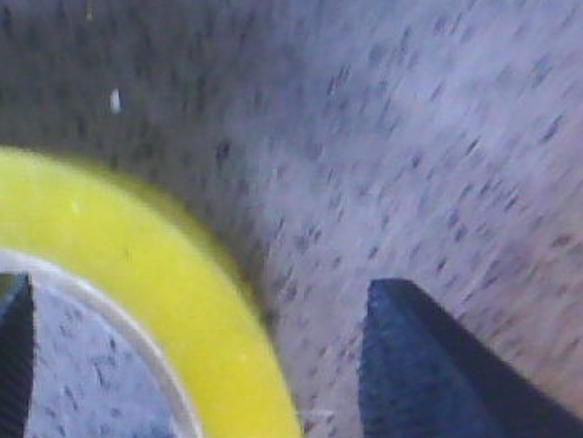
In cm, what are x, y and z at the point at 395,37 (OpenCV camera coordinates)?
(2.2, -3.8, 17.2)

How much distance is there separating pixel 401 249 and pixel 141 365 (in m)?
0.06

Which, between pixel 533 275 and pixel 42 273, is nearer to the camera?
pixel 42 273

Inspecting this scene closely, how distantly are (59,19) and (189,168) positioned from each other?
4.1 centimetres

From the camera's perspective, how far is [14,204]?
0.12 m

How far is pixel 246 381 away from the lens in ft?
0.43

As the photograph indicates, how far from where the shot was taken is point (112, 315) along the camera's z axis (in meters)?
0.13

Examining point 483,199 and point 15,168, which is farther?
point 483,199

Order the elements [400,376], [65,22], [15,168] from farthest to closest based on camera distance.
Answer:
1. [65,22]
2. [15,168]
3. [400,376]

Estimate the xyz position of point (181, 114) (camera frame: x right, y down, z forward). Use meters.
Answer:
(-0.023, -0.021, 0.167)

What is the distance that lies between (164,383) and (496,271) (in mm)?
79

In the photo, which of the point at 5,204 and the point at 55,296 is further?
the point at 55,296

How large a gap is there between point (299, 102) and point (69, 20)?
0.05 meters

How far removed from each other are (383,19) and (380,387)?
0.305 feet

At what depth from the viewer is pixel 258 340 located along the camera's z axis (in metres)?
0.13

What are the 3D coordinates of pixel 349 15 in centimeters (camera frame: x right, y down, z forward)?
(1.2, -4.2, 17.1)

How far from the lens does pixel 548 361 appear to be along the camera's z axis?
0.18m

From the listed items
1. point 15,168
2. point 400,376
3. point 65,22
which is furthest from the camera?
point 65,22

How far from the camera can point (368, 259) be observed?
0.17 m

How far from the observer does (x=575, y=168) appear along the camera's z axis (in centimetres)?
17.6

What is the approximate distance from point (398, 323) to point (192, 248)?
1.62 inches

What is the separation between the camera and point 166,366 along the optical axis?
0.422 ft

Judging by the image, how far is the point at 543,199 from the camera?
0.18 m
